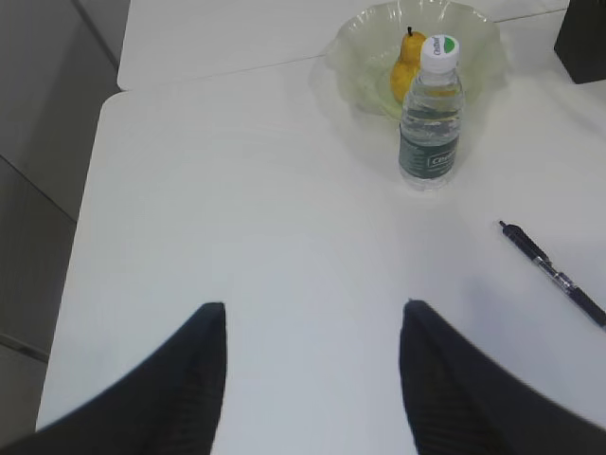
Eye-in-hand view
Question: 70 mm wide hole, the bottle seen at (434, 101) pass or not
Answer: Yes.

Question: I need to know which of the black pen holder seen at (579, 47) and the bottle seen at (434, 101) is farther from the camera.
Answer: The farther one is the black pen holder.

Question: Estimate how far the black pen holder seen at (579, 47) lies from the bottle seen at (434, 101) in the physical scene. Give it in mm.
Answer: approx 266 mm

